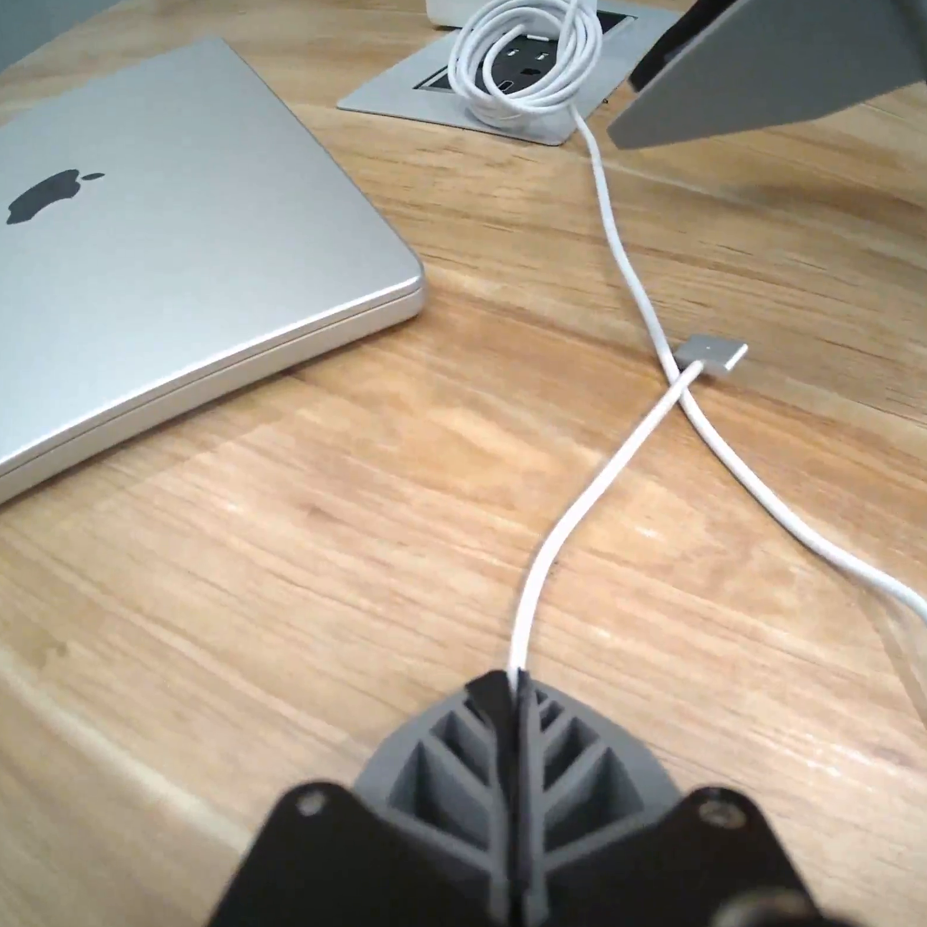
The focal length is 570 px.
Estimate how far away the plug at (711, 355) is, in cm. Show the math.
True span ≈ 1.9 cm
Opposite edges: (674, 349), (739, 361)
Span in the image = sqrt((739 - 674)^2 + (361 - 349)^2) = 66 px
Distance from the camera = focal length * true span / span in the image = 570 * 1.9 / 66 = 16.4 cm
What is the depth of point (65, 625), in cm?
12.7
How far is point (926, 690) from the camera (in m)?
0.122
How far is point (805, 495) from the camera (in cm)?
14.7
